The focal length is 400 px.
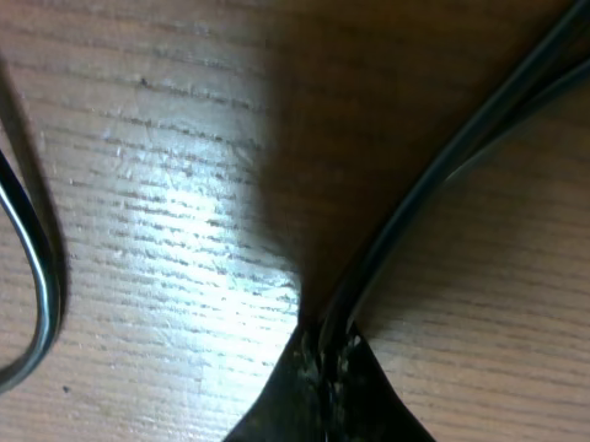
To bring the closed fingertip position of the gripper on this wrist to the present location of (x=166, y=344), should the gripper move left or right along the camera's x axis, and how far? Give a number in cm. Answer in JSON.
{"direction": "left", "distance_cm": 3.7}

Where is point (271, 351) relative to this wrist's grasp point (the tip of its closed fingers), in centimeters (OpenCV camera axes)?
(-1.2, -0.3, 0.3)

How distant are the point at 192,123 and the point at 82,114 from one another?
20 millimetres

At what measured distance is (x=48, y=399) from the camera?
0.368ft

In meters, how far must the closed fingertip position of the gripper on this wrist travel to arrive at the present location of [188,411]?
0.04

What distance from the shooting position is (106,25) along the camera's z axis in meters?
0.07

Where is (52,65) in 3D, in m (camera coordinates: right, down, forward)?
(-0.042, -0.027, 0.071)

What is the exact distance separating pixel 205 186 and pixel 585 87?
7.0 centimetres

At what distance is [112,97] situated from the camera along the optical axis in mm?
73

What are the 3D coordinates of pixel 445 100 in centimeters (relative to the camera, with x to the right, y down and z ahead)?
(2.6, -2.1, 6.7)

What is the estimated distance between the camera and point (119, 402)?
0.362 ft

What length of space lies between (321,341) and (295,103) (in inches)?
1.85

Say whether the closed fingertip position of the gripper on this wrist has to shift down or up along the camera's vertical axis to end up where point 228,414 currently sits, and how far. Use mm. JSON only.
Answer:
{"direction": "down", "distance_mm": 18}

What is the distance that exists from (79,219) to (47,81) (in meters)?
0.03

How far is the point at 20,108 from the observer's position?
7.5 centimetres

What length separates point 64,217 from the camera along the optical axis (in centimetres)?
8.5

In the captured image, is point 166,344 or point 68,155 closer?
point 68,155

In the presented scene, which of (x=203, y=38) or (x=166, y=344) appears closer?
(x=203, y=38)

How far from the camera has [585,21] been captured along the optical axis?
2.32 inches

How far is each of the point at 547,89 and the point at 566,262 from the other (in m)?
0.04

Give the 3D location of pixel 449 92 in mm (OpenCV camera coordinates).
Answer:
(26, -22, 66)

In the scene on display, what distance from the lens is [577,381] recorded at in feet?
0.31

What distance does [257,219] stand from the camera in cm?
8.1

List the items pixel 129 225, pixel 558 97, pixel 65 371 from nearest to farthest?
pixel 558 97 < pixel 129 225 < pixel 65 371

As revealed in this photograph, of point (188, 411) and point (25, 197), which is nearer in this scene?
point (25, 197)

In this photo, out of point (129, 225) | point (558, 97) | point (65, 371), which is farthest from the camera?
point (65, 371)
